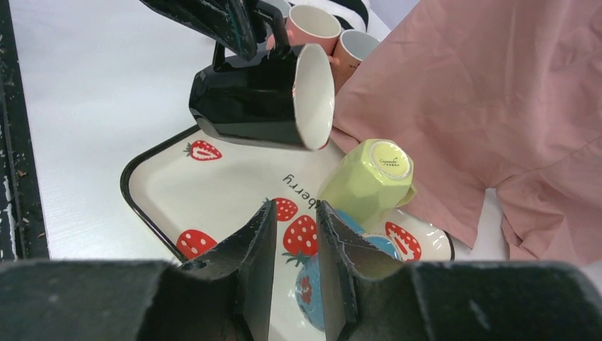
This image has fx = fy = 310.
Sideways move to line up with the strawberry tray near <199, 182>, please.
left 11.5 cm
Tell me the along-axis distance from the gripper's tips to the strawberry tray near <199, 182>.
13.4 cm
